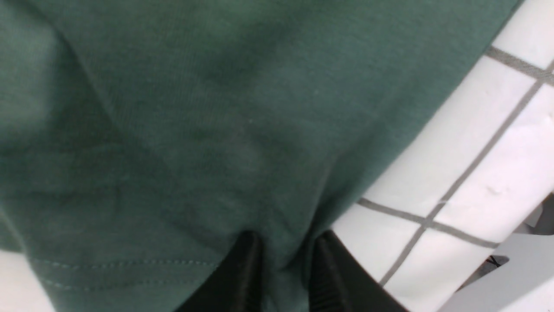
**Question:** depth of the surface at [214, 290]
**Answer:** 8 cm

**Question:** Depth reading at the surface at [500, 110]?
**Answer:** 10 cm

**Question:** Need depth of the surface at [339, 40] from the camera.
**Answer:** 9 cm

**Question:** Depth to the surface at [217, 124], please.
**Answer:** 10 cm

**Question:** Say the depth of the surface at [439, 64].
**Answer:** 9 cm

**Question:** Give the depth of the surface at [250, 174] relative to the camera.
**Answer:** 10 cm

